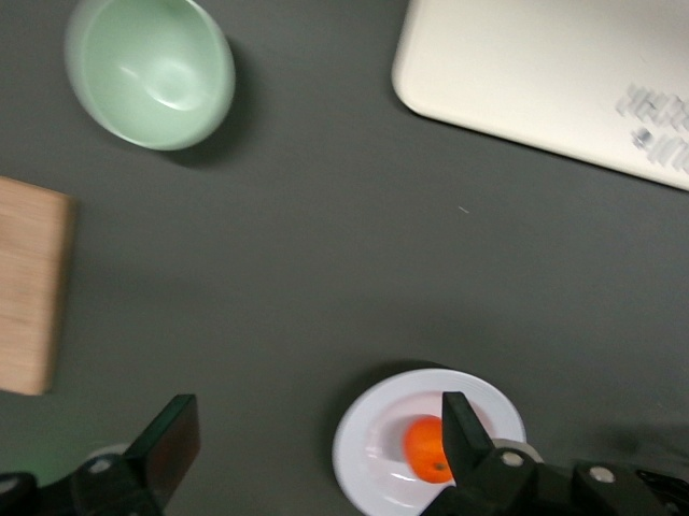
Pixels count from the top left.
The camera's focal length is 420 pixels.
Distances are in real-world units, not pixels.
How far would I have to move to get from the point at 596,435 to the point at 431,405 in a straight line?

21.8 cm

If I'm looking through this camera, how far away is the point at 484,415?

48.0 cm

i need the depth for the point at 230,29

40.5 cm

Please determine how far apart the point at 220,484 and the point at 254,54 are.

50.4 cm

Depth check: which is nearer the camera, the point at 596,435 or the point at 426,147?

The point at 426,147

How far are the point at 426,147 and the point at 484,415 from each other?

31.0 cm

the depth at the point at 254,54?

41.0 cm

